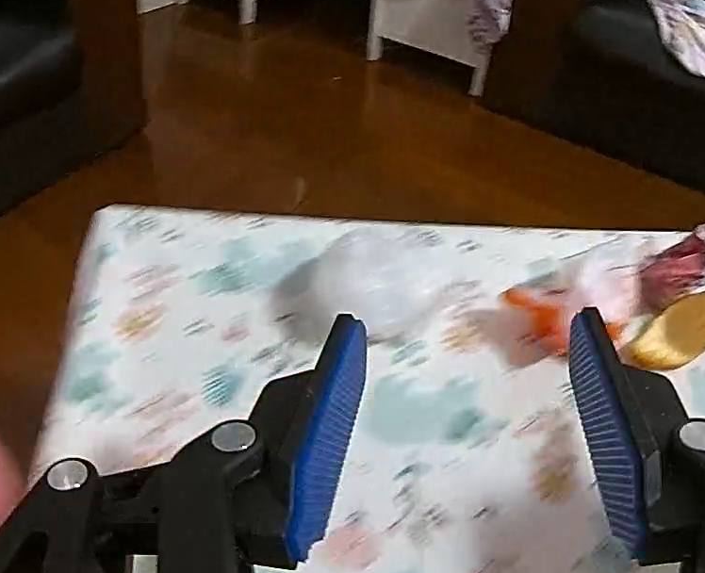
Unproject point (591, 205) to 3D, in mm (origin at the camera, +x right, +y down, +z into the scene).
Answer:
(535, -173, 1220)

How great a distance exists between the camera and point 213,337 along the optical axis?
0.299 m

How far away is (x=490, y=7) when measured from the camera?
4.213ft

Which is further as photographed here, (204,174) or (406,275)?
(204,174)

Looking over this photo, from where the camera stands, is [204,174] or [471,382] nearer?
[471,382]

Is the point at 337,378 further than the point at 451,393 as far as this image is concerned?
No

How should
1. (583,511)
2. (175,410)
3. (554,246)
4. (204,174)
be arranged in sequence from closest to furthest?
(583,511), (175,410), (554,246), (204,174)

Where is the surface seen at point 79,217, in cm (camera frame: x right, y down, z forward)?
(-56.2, -11.4, 109.0)

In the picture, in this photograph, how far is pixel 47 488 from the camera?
8.2 cm

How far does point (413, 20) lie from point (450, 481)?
5.094 ft

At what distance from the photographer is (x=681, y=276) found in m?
0.309

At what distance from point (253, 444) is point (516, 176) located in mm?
1295

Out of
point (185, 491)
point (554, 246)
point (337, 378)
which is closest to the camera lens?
point (185, 491)

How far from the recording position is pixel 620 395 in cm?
8.7

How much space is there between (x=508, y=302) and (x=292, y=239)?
0.130 m

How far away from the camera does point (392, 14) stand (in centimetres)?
156.9

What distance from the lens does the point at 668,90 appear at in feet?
3.654

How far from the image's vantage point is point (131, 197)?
115.4cm

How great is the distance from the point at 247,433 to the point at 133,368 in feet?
0.689

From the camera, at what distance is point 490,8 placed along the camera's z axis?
1.287 meters

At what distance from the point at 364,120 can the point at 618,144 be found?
656 millimetres

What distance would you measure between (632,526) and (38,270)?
1101mm

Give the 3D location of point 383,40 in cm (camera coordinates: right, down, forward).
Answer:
(7.9, -75.0, 167.6)
